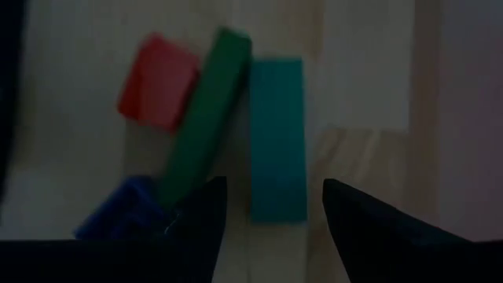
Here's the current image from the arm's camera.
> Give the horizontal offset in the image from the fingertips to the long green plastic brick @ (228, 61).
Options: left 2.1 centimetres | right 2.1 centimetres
left 2.1 centimetres
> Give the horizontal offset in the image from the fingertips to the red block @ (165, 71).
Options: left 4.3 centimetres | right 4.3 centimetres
left 4.3 centimetres
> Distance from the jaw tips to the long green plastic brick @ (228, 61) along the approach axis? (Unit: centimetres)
0.9 centimetres
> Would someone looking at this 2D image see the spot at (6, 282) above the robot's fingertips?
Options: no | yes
no
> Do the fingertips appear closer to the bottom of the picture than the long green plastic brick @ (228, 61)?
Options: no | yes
yes
